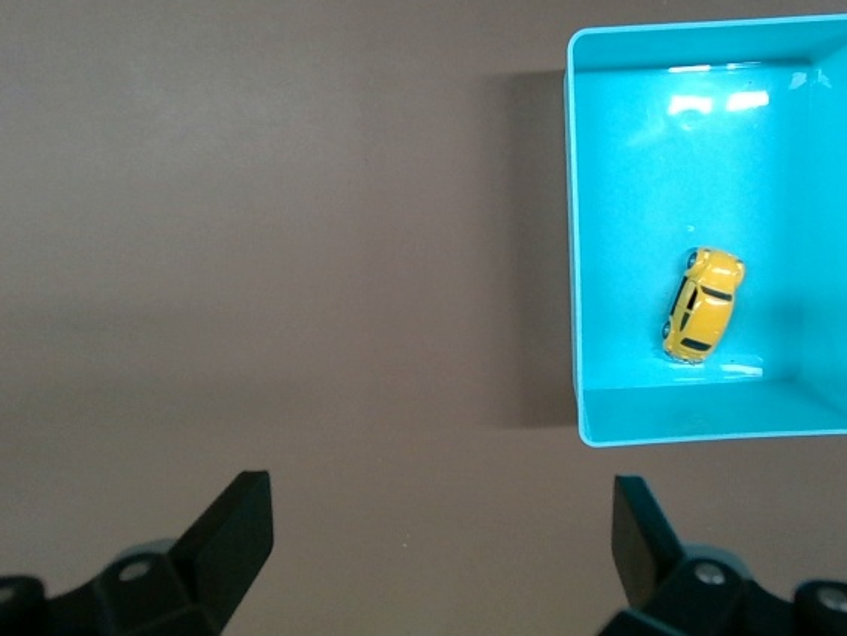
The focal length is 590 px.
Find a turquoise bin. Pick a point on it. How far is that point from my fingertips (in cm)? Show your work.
Where the fingertips would meet: at (447, 489), depth ≈ 16.4 cm
Turquoise bin: at (739, 137), depth ≈ 53.1 cm
Forward = object depth - fingertip depth = 53.1 - 16.4 = 36.7 cm
Right of the fingertips ≈ 24.3 cm
Down from the fingertips ≈ -18.7 cm
Straight-line distance = sqrt(forward^2 + right^2 + down^2) = sqrt(36.7^2 + 24.3^2 + (-18.7)^2) = 47.8 cm
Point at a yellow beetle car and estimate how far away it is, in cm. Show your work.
Pixel: (695, 327)
Edge pixels: (682, 361), (722, 252)
Apparent size = sqrt((722 - 682)^2 + (361 - 252)^2) = 116 px
Actual size ≈ 10.7 cm
Distance = focal length * actual size / apparent size = 590 * 10.7 / 116 = 54.4 cm
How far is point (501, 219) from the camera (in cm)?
54.3
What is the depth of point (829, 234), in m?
0.508
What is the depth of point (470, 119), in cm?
52.9
